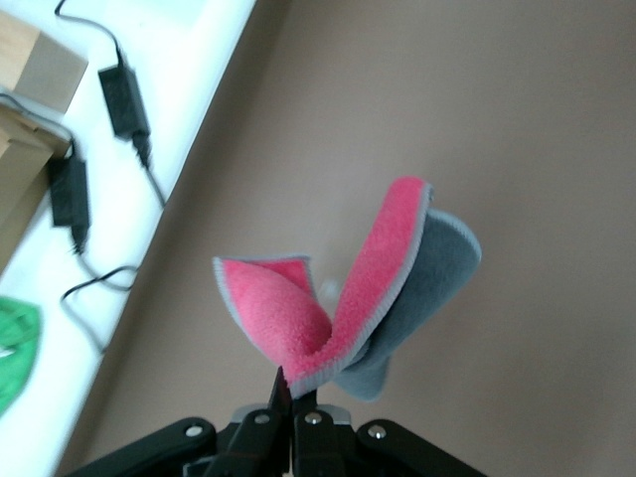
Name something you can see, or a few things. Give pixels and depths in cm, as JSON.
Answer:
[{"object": "cloth", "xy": [373, 288], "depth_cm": 16.0}]

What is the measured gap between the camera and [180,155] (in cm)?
51.9

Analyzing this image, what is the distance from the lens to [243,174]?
576 mm

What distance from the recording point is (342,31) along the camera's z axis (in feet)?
1.856

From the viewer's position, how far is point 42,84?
0.472 meters

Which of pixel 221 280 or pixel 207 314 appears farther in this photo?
pixel 207 314

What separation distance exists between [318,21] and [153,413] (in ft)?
2.106

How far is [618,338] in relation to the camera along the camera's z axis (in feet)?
1.719

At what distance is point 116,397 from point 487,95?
0.711m

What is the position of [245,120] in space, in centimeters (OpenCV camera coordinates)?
(-11.3, -18.3, 57.7)

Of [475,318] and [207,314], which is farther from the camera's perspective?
[207,314]

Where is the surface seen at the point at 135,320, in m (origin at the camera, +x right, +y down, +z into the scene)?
(-0.284, 0.119, 0.587)

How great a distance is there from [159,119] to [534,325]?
22.95 inches

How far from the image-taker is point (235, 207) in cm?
57.6

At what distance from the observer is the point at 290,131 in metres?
0.570

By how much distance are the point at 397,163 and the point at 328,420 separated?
1.581ft

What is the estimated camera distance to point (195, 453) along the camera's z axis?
0.340ft

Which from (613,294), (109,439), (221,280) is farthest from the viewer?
(109,439)
